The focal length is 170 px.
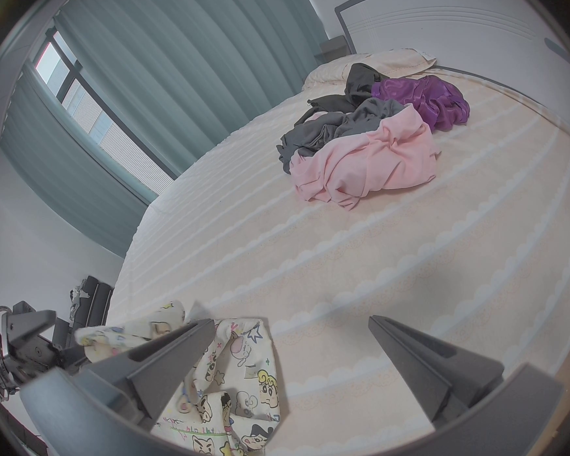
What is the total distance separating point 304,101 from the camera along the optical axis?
0.683 m

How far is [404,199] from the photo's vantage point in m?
0.209

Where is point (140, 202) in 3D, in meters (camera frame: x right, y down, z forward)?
(-1.493, -0.279, 1.419)

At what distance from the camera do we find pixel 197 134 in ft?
3.988

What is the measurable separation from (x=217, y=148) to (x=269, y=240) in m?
0.940

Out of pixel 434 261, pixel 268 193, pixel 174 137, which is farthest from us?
pixel 174 137

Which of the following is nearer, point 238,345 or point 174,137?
point 238,345

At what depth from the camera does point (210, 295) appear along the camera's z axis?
0.909 ft

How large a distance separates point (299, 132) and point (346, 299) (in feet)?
1.140

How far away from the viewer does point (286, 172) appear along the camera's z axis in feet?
1.250

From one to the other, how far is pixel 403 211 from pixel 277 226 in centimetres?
20.0

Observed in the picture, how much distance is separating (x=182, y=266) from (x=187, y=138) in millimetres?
1317

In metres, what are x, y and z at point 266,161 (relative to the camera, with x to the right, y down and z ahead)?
(-0.054, -0.195, 0.477)

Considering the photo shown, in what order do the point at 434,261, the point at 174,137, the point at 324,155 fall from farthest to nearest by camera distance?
the point at 174,137
the point at 324,155
the point at 434,261

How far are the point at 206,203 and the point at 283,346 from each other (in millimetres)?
473

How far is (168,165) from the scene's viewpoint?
1372 mm

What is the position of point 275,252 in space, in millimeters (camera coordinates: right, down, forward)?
(-14, 39, 264)

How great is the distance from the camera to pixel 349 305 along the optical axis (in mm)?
171

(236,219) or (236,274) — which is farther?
(236,219)

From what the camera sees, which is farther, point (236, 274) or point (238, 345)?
point (236, 274)

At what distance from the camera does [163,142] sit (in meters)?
1.173

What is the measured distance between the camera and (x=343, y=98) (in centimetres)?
38.2

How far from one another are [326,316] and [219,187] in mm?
509
